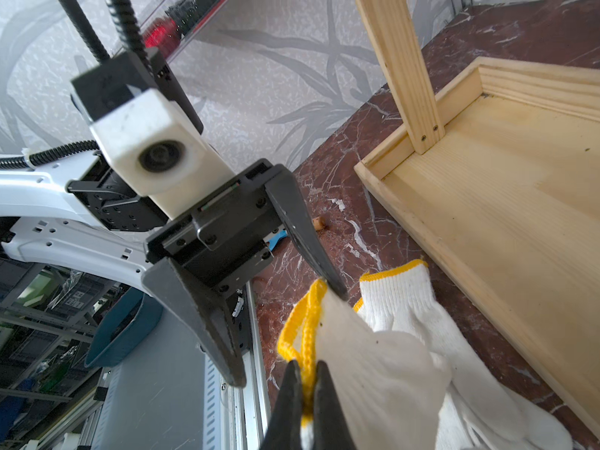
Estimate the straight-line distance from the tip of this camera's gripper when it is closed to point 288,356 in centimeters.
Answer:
0.8

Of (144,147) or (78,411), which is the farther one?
(78,411)

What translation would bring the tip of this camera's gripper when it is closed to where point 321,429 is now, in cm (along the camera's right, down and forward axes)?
(0.3, -0.2, -3.1)

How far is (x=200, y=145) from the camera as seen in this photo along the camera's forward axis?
0.418 ft

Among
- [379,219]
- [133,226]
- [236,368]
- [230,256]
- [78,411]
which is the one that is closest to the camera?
[236,368]

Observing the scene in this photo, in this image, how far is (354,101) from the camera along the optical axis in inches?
26.23

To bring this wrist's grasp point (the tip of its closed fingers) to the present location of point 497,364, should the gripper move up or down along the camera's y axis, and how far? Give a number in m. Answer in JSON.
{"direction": "down", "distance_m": 0.068}

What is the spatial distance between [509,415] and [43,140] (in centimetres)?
85.2

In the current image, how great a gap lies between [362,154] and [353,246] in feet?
0.666

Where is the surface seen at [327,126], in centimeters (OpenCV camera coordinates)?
(7.5, -24.8, 68.4)

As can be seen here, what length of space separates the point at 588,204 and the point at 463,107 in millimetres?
220

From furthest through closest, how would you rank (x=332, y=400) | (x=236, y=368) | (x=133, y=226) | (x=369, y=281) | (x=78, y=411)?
(x=78, y=411)
(x=369, y=281)
(x=133, y=226)
(x=236, y=368)
(x=332, y=400)

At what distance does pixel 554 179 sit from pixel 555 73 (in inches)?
4.58

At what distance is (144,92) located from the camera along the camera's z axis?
103 mm

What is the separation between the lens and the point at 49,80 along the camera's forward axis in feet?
1.645

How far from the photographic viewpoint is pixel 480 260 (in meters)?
0.274

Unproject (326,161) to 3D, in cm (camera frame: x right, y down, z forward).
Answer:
(6.2, -13.7, 58.5)

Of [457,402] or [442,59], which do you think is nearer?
[457,402]

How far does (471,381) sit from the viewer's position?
21.8cm

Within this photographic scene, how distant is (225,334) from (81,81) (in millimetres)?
136

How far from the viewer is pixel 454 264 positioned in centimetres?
24.5

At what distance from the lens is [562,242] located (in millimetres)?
239

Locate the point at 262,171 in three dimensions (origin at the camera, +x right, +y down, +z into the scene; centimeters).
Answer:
(-2.7, -3.6, 18.2)

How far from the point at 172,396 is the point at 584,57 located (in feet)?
2.679

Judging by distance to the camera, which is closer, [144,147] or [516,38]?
[144,147]

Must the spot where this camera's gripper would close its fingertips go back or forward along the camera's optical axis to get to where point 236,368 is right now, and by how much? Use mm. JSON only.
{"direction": "forward", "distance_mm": 39}

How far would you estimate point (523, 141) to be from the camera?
31.3cm
